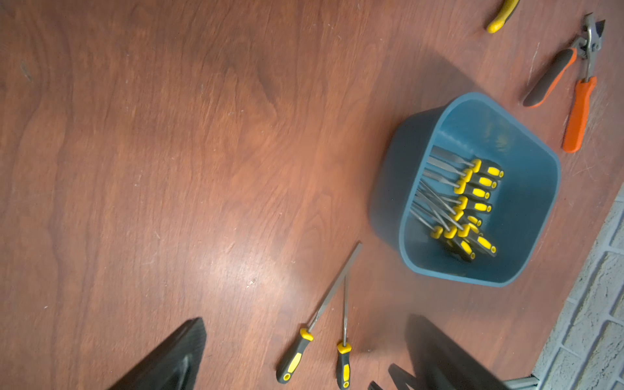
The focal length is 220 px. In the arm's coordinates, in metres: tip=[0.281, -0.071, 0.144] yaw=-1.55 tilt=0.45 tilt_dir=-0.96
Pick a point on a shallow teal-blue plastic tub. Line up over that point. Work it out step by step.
Shallow teal-blue plastic tub: at (471, 126)
Spot straight below the gripper: (256, 226)
Gap right in the image ≈ 0.244 m
Gap up in the image ≈ 0.092 m
Image right, in the arm's axes = (cos(yaw), sin(yaw)) = (cos(-1.55), sin(-1.55)) = (0.021, -1.000)
Image up, in the arm's axes = (-sin(yaw), cos(yaw)) = (1.000, 0.021)
Move = gap right × image right + gap up × image up = 0.244 × (0.021, -1.000) + 0.092 × (1.000, 0.021) = (0.097, -0.242) m
Goal = tip + move = (0.281, -0.071) + (0.097, -0.242) = (0.378, -0.313) m
Length of the move = √(0.097² + (-0.242)²) = 0.261 m
Already lined up (within 0.02 m)? 0.261 ≥ 0.02, so no
